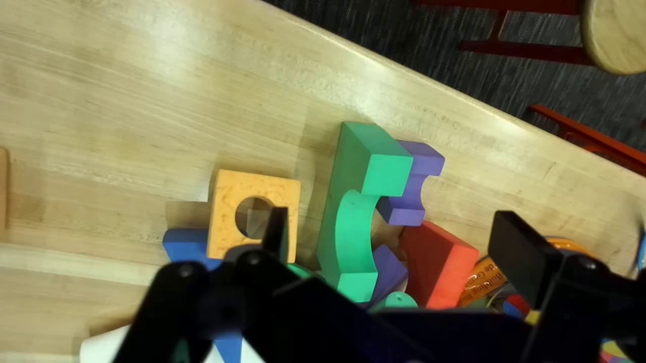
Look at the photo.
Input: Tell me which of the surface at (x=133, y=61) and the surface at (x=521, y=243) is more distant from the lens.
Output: the surface at (x=133, y=61)
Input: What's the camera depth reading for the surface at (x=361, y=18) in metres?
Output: about 1.220 m
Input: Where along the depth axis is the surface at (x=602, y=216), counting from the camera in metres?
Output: about 0.499 m
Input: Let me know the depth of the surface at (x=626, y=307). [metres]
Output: about 0.110 m
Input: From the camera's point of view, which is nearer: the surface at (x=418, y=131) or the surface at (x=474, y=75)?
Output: the surface at (x=418, y=131)
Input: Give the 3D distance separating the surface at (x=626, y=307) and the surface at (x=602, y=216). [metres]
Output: about 0.482 m
